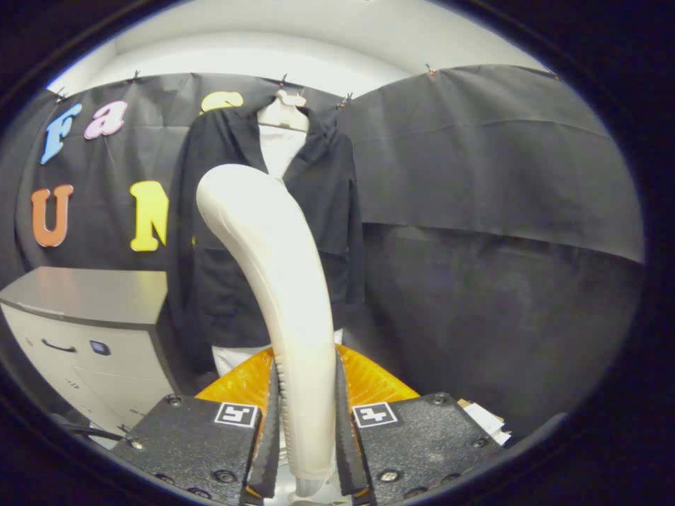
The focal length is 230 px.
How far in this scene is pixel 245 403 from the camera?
6.7 cm

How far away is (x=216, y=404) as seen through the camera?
0.181ft

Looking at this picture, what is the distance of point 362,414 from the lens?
59 mm

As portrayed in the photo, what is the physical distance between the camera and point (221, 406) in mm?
55

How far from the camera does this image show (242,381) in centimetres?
8.4

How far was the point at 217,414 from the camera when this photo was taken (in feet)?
0.16

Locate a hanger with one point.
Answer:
(285,112)
